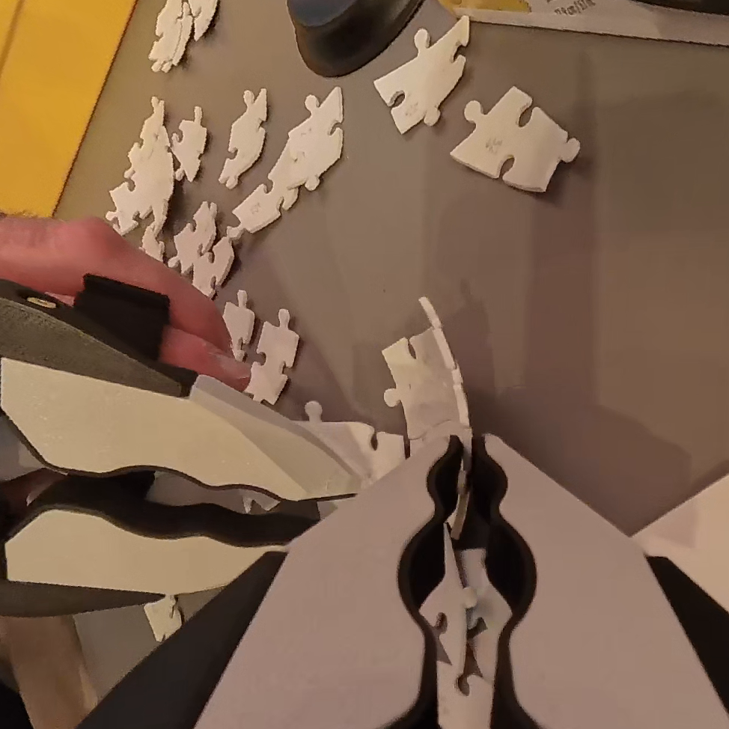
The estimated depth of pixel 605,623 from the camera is 73 millimeters.
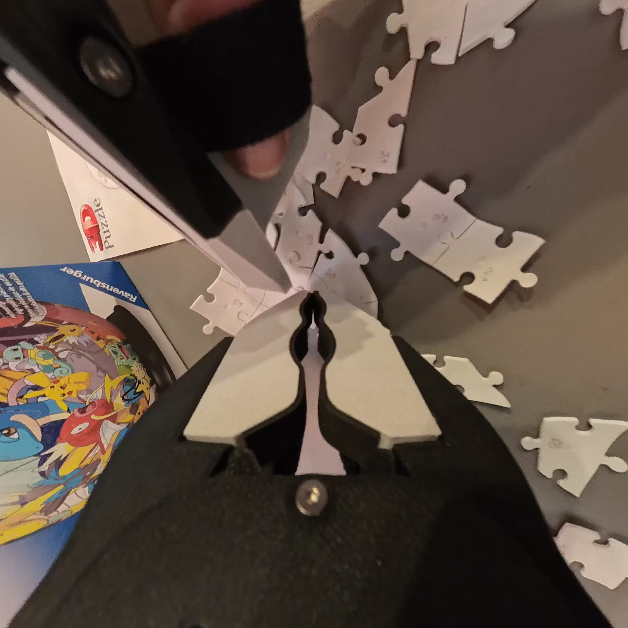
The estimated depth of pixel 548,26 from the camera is 87 millimeters.
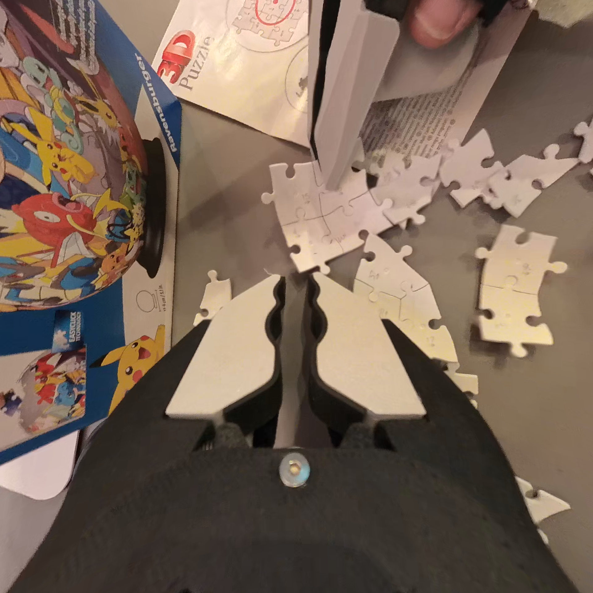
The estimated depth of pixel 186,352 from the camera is 79 millimeters.
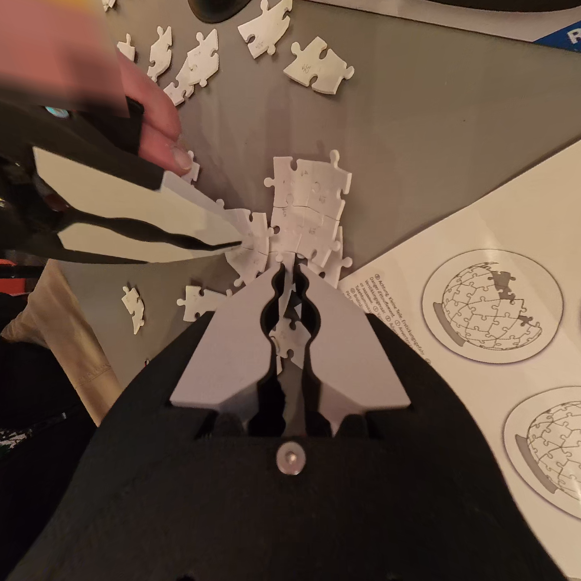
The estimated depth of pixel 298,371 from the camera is 157 millimeters.
